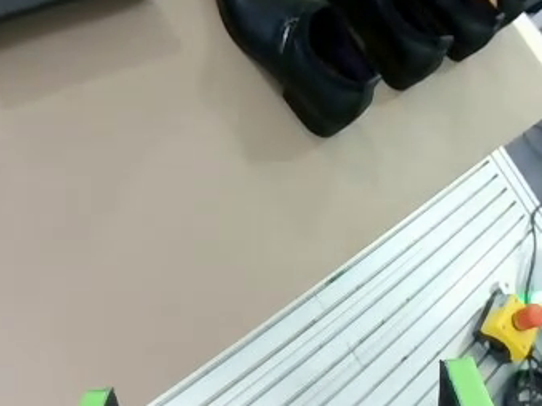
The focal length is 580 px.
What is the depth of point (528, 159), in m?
2.456
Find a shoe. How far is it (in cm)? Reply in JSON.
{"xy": [286, 29], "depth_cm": 60.8}
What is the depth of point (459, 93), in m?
0.822
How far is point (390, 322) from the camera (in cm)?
79.4
